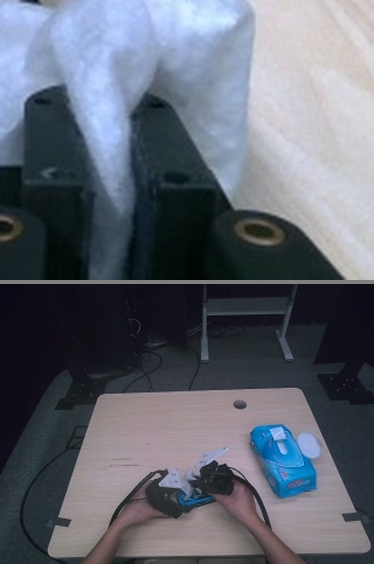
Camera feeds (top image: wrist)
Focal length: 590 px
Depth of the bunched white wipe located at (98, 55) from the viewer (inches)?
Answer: 3.3 inches
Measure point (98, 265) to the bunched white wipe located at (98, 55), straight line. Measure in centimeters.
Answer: 3.0 centimeters
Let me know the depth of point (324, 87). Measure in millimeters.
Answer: 164 millimeters
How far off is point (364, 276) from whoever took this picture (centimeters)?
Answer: 14.6 centimeters
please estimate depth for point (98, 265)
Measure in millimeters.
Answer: 83 millimeters
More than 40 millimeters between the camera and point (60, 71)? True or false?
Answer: true
